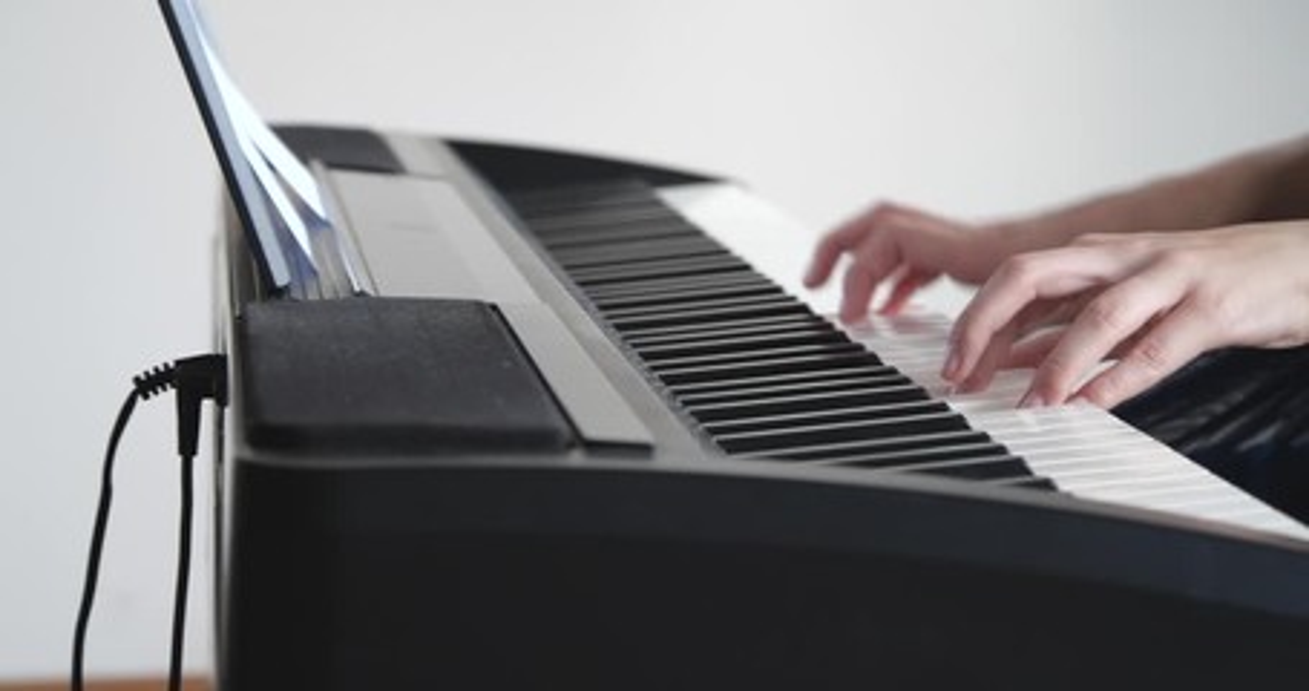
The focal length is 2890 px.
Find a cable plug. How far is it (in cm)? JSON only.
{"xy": [194, 393], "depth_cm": 108.8}
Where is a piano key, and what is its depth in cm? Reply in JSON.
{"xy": [821, 418], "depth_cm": 108.6}
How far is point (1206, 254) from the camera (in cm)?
115.0
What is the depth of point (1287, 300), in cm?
118.4
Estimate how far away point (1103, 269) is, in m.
1.150
